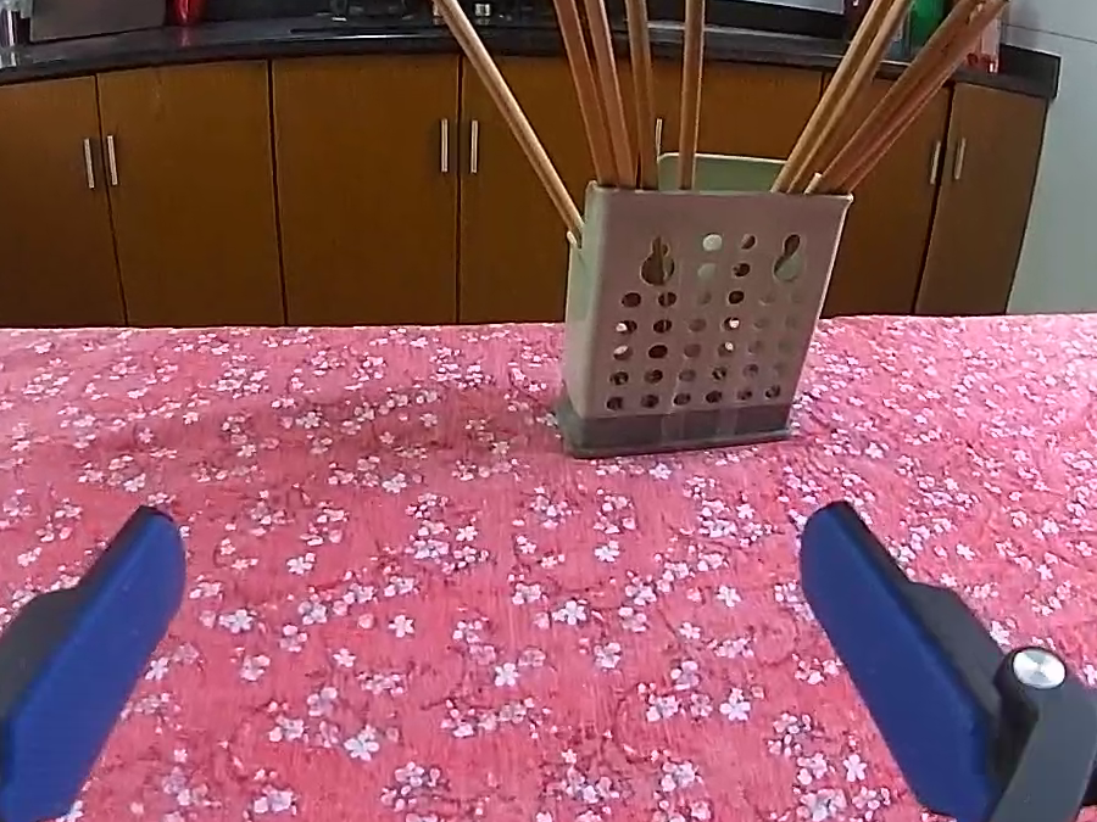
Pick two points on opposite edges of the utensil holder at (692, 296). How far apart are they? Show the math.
True size: about 15.7 cm
Opposite edges: (692, 449), (715, 157)
Apparent size = sqrt((715 - 692)^2 + (449 - 157)^2) = 293 px
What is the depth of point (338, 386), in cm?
43.5
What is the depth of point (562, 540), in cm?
32.0
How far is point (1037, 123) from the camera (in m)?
1.587
